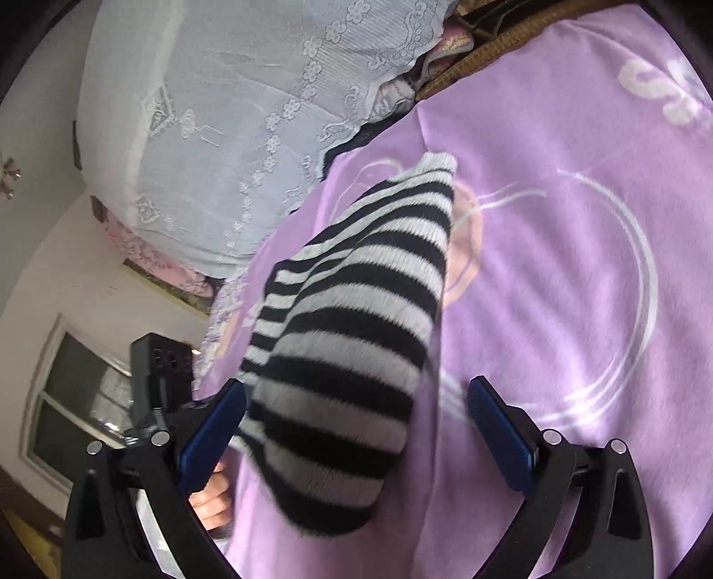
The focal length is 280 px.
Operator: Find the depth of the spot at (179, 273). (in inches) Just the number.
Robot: 52.9
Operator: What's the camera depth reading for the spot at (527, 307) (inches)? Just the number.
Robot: 4.0
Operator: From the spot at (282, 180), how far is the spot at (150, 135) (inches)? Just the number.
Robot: 18.9
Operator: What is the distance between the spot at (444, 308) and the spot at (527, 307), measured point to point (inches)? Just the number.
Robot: 1.9
